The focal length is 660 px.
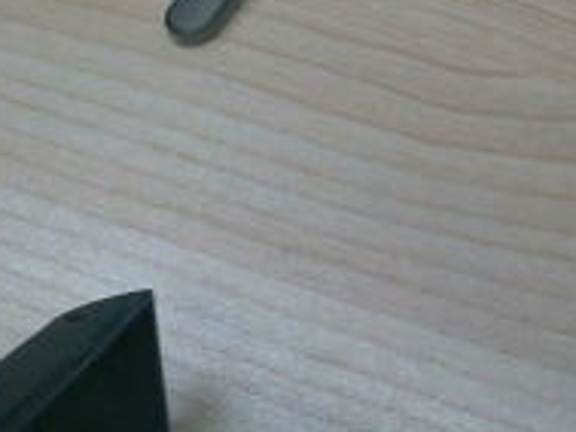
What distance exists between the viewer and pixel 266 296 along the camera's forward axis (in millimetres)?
113

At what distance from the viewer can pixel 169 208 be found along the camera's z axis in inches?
4.94

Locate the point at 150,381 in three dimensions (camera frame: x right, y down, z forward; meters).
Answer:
(-0.016, 0.020, 0.083)

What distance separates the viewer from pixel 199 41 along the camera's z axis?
0.144 meters

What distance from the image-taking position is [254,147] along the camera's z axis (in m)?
0.129

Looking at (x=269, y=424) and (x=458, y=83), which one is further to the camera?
(x=458, y=83)

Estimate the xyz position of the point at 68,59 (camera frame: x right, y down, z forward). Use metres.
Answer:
(-0.043, -0.031, 0.147)

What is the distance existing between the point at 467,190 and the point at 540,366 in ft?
0.114

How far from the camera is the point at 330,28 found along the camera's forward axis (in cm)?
14.1

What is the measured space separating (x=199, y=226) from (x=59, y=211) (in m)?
0.026

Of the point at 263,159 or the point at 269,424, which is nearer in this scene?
the point at 269,424

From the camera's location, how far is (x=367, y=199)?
0.119 metres

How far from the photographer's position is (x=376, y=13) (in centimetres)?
14.1

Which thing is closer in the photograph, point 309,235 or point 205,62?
point 309,235

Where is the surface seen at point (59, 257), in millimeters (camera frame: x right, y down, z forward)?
(-39, 8, 124)

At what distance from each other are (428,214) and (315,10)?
5.4 cm

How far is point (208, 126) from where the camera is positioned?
0.133 metres

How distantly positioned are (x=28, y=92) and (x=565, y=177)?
0.106 m

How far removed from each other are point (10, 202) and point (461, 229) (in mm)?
82

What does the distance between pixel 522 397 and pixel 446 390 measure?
12mm

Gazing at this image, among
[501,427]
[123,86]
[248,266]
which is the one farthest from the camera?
[123,86]

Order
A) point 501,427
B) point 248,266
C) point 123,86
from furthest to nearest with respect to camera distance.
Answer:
point 123,86 → point 248,266 → point 501,427

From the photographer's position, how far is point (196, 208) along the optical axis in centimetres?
12.4
